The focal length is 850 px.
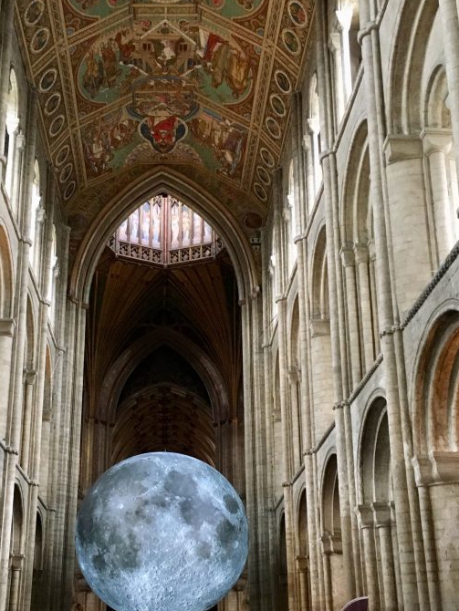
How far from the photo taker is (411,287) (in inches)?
472

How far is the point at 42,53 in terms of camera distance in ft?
67.2

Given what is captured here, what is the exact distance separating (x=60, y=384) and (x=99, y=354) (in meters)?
11.5

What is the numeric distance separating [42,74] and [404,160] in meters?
11.5

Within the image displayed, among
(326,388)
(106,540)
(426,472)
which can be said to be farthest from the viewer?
(326,388)

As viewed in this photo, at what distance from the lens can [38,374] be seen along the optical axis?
2132 centimetres

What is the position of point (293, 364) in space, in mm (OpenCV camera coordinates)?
(1615, 1497, 21494)

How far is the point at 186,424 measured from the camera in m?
48.3

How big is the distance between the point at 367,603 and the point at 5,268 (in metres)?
10.9

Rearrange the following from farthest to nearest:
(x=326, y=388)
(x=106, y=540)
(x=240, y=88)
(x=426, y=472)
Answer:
1. (x=240, y=88)
2. (x=326, y=388)
3. (x=106, y=540)
4. (x=426, y=472)

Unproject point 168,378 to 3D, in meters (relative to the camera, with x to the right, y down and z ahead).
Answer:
(-2.97, 3.56, 40.88)

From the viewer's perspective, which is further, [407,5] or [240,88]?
[240,88]

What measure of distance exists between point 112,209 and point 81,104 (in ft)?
15.0

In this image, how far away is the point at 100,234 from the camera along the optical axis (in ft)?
89.1

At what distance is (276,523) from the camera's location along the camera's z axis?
23.9 meters

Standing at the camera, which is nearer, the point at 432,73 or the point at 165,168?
the point at 432,73

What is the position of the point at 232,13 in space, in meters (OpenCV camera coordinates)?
(0.05, -7.01, 21.09)

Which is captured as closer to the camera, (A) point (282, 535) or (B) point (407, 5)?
(B) point (407, 5)

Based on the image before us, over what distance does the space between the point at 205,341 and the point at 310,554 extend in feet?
67.6

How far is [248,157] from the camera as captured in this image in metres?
25.4

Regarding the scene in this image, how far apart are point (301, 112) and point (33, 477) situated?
11.1 meters

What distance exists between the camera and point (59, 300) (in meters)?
26.0

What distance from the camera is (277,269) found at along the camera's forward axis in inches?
932
